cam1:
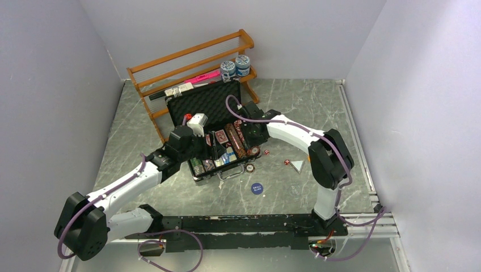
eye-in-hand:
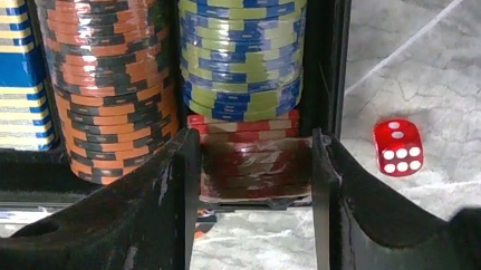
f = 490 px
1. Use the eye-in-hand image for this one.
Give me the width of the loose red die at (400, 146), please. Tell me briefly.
That'd be about 17 millimetres.
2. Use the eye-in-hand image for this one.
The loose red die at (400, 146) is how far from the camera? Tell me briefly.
The depth is 189 millimetres.
